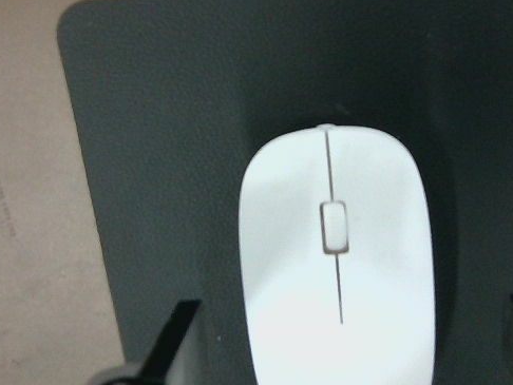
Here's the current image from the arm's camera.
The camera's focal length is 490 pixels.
(1) whats the distance to the mouse @ (335, 226) from the gripper fingers
Round it.
Solution: 0.04 meters
